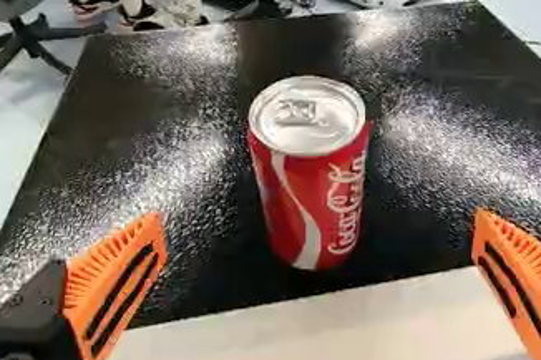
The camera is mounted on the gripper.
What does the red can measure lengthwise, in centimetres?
10.8 cm.
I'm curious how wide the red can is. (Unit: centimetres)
5.2 cm.
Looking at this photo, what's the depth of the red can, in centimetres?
17.4 cm.
